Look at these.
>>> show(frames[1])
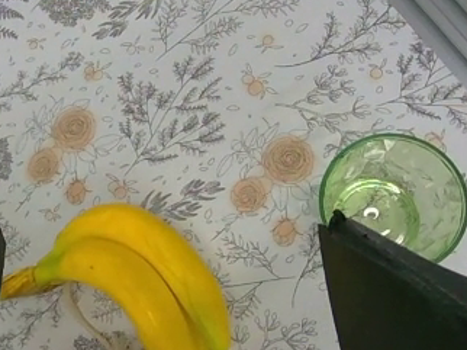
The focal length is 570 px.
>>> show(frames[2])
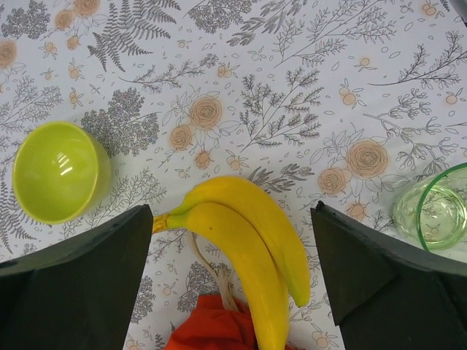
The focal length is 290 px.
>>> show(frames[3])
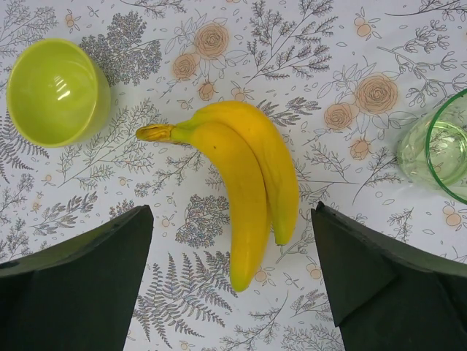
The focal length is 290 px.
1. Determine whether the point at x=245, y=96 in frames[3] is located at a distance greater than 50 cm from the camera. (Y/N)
N
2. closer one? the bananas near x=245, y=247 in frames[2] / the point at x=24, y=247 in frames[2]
The bananas near x=245, y=247 in frames[2]
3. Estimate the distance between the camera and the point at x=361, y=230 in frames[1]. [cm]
13.1 cm
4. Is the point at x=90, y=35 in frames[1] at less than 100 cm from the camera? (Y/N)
Y
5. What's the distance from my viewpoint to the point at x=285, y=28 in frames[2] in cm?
31.6 cm
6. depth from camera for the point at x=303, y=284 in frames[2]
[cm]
24.4 cm
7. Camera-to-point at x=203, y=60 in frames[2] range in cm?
33.5 cm
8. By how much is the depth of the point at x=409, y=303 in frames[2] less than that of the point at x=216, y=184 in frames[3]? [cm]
24.6 cm
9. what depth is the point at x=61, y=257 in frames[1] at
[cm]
38.9 cm
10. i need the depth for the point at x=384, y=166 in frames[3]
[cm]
27.5 cm
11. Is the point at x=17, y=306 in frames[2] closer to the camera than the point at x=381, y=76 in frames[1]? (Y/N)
Y
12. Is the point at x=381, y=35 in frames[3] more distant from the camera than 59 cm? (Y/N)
N
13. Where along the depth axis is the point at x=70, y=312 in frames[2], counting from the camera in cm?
8.0 cm
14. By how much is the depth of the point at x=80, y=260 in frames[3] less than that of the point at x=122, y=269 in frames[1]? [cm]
29.1 cm
